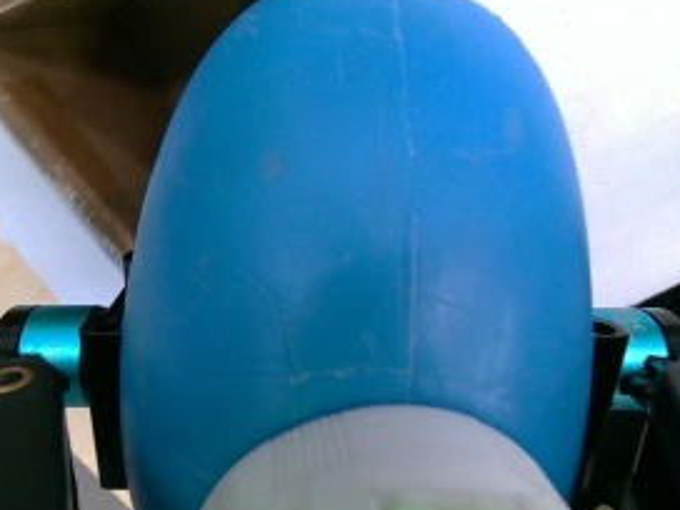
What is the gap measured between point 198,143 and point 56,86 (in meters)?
0.096

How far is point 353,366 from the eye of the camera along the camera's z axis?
6.2cm

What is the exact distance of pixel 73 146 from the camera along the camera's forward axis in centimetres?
13.1

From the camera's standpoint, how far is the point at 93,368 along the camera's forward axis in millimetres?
82

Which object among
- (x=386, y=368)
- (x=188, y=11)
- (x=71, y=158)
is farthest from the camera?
(x=188, y=11)

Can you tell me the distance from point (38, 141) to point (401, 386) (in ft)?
0.334

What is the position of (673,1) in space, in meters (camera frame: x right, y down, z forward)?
(0.166, -0.128, 0.295)

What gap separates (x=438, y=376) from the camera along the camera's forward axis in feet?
0.207

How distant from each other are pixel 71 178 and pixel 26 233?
206 mm

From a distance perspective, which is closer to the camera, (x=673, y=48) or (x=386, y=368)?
(x=386, y=368)

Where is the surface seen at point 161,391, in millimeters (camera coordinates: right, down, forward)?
(-23, 17, 66)

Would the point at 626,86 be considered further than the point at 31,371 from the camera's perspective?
Yes

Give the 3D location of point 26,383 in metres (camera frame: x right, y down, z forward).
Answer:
(-0.042, 0.017, 0.068)

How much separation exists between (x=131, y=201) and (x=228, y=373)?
0.327ft

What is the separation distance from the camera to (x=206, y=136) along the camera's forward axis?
0.228ft

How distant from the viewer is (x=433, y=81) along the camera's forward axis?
7.1 cm

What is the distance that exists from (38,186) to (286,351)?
0.914ft

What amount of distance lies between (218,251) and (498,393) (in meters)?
0.037

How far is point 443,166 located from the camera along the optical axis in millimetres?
68

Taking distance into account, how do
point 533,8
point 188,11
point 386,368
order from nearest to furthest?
point 386,368 < point 188,11 < point 533,8

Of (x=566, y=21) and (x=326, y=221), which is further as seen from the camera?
(x=566, y=21)

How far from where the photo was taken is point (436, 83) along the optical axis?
71 mm

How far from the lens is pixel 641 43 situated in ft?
0.984
